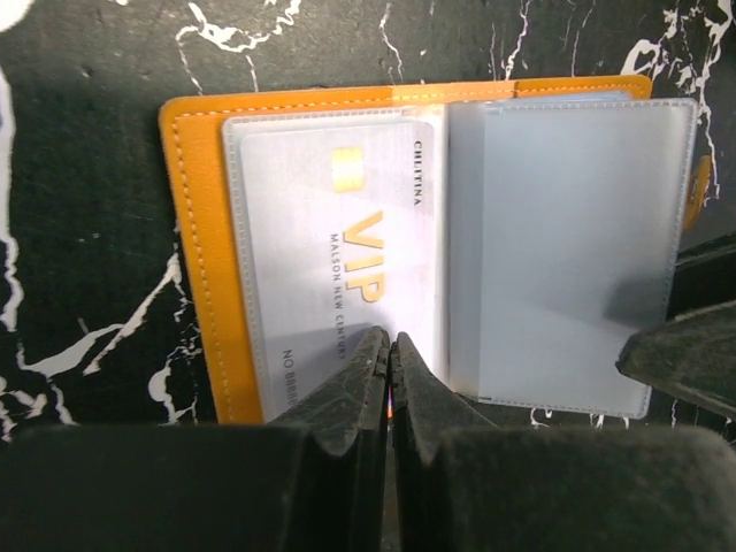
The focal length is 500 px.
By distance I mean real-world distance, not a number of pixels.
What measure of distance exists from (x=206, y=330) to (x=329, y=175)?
0.051 m

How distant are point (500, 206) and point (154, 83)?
0.093m

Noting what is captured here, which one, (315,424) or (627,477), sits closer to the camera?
(627,477)

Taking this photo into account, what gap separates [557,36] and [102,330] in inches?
6.15

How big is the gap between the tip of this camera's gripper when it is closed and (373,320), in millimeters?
8

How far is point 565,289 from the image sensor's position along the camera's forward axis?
140 millimetres

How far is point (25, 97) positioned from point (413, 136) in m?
0.088

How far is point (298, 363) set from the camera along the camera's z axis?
141 mm

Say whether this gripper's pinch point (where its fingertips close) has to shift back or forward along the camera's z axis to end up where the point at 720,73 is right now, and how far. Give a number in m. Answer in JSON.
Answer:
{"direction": "forward", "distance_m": 0.042}

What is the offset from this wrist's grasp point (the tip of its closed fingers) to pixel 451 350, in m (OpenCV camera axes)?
(0.022, 0.005, 0.014)

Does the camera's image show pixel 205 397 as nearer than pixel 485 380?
Yes

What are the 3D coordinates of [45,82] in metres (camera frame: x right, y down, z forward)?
(-0.067, -0.040, 0.106)

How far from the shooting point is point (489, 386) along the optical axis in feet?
0.532

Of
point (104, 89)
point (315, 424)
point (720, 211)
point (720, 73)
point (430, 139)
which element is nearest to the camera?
point (315, 424)

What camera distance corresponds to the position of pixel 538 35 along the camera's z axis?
15.1 centimetres

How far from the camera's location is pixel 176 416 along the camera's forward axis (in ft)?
0.459

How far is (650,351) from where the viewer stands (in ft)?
0.383

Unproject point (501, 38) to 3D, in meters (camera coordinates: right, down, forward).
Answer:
(0.040, -0.071, 0.146)

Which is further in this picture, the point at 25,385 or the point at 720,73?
the point at 720,73

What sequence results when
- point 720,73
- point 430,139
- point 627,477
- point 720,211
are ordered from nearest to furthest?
point 627,477 → point 430,139 → point 720,73 → point 720,211

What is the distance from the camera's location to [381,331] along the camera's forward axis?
0.463 feet

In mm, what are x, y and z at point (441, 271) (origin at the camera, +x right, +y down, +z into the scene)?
(23, -1, 153)

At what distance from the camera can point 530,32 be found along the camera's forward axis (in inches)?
5.89

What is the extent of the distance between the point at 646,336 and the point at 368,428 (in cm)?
7.8

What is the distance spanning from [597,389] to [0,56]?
0.168m

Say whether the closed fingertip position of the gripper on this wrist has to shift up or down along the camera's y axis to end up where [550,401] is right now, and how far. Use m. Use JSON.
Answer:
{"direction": "down", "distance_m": 0.021}

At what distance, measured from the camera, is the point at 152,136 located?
0.117 meters
